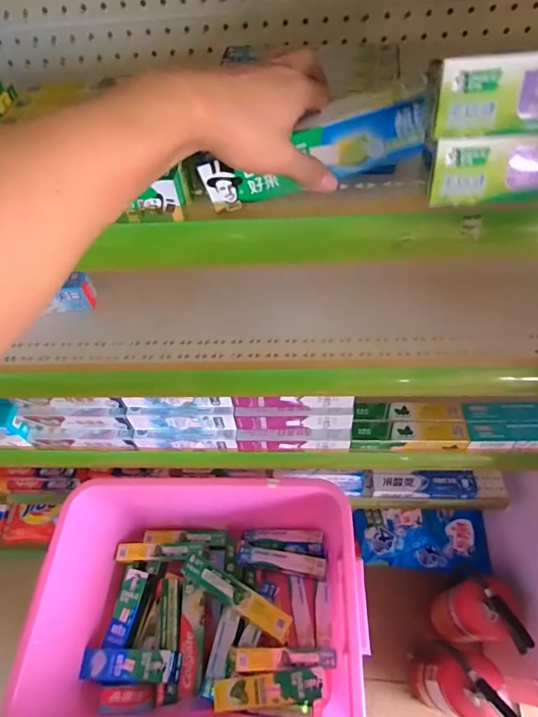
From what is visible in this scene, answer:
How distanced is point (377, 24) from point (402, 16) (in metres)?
0.030

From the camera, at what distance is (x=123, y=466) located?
0.978 meters

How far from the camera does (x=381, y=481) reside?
0.974 m

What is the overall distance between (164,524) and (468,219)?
0.919 m

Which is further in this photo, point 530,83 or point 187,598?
point 187,598

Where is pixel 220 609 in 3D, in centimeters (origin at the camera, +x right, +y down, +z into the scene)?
(-9.9, 51.2, 87.9)

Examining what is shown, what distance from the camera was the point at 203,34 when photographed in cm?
55.2

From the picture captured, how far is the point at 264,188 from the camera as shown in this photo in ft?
1.172

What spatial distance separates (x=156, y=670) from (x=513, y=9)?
1.106 meters

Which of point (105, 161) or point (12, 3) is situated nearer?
point (105, 161)

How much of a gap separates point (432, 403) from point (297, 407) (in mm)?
258

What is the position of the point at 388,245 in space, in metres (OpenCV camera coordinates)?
(0.108, -0.101, 0.387)

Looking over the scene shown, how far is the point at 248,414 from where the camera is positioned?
2.421 ft

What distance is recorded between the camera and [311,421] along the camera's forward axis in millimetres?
744

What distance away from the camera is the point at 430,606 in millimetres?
1218

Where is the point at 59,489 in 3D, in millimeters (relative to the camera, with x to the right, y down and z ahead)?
(-509, 318, 1043)

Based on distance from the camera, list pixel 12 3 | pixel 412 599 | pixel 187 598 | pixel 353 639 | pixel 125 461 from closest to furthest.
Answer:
pixel 12 3 < pixel 353 639 < pixel 187 598 < pixel 125 461 < pixel 412 599

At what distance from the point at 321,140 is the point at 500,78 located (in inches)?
5.17

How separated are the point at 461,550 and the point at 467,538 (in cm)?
4.1

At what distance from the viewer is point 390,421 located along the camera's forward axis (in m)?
0.762

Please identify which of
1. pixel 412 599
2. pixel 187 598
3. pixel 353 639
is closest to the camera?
pixel 353 639

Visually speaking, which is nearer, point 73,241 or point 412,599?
point 73,241

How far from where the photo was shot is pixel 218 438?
77.1cm
